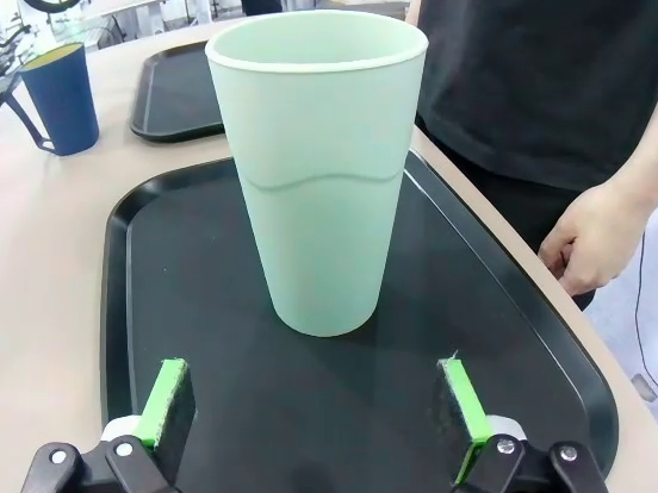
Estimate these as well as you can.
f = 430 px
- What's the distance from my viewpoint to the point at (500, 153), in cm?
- 39.1 cm
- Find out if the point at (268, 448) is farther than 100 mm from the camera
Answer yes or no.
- yes
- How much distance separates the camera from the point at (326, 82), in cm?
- 13.3 cm
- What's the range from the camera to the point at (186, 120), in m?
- 0.459 m
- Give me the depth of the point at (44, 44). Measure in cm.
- 136.8 cm
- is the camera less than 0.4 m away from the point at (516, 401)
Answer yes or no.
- yes
